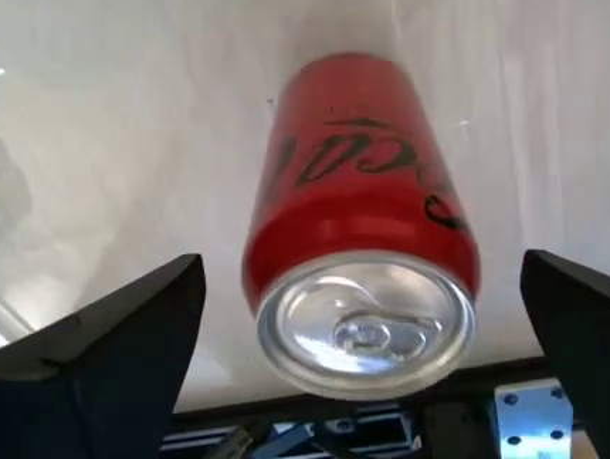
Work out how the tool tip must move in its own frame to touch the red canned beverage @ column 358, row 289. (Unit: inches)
left by 0.1, down by 0.1, back by 0.1

